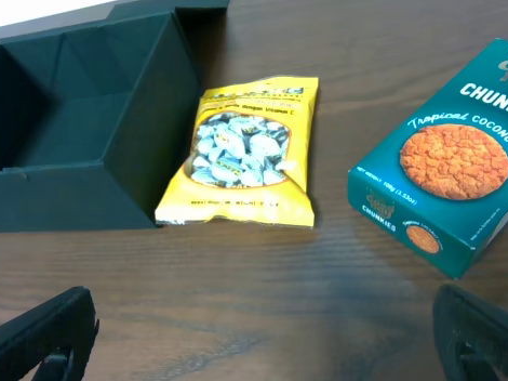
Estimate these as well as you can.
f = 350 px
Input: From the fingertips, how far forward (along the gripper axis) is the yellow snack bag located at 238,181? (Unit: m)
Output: 0.155
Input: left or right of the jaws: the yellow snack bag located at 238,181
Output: left
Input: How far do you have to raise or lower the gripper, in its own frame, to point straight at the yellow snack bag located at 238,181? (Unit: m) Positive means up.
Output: -0.030
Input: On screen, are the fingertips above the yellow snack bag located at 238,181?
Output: no
